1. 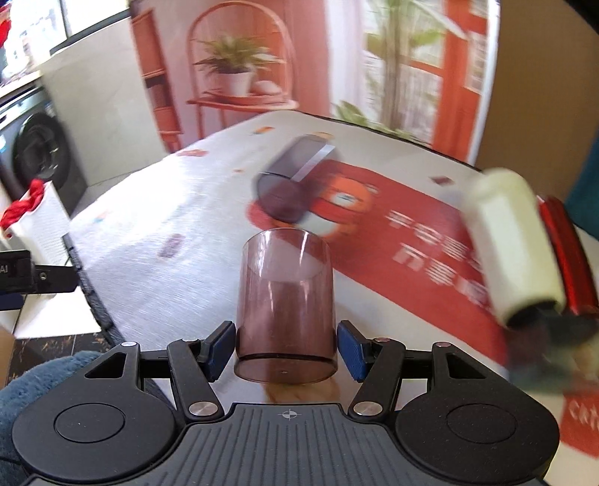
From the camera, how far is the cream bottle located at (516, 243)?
about 170 mm

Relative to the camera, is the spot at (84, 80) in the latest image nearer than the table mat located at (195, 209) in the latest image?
no

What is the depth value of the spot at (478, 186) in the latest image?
about 221 mm

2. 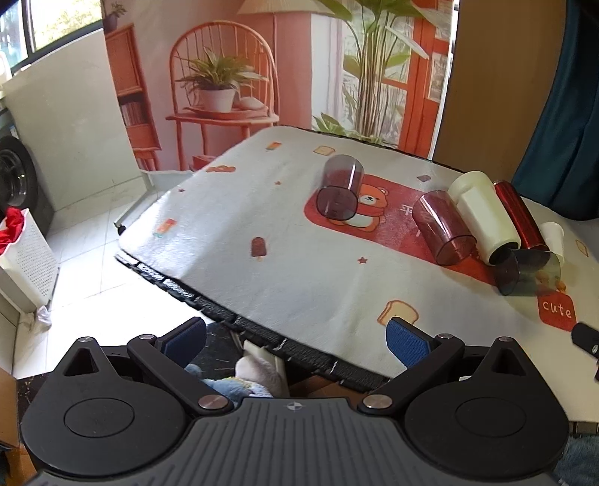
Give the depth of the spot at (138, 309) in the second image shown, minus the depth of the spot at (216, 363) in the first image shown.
779 mm

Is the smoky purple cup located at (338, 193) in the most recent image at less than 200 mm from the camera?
no

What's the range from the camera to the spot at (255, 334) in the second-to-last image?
about 125 mm

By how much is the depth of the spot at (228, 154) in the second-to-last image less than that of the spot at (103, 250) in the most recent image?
656 mm

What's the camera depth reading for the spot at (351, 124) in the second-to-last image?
about 499 mm

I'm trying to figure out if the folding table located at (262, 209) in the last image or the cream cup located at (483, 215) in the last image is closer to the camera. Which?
the cream cup

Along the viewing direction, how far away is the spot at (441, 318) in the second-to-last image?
about 209 mm

